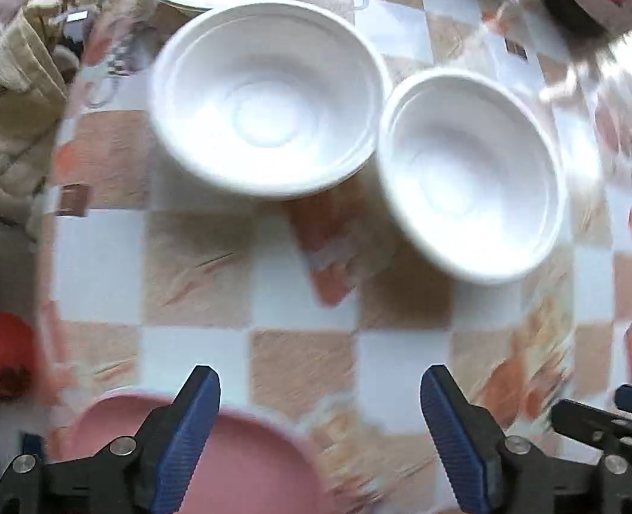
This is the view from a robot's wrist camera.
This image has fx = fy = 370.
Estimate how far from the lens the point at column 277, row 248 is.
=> Approximately 20.7cm.
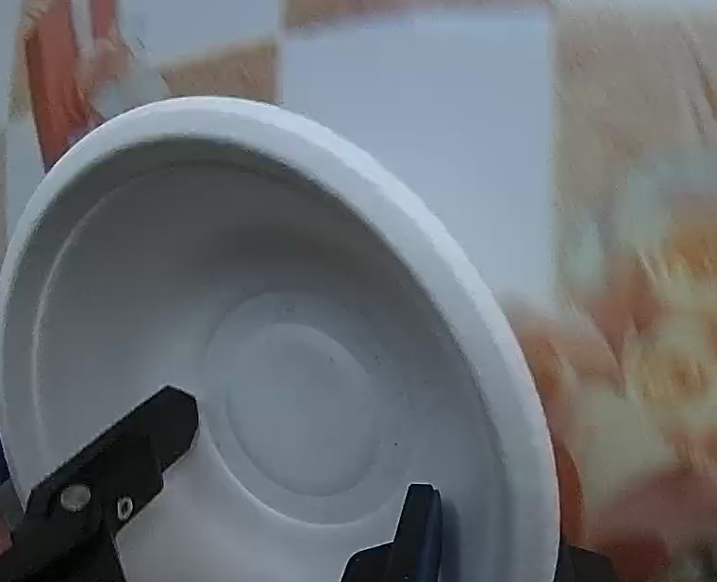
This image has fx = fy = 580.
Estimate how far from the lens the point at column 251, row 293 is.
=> Approximately 13.2cm.
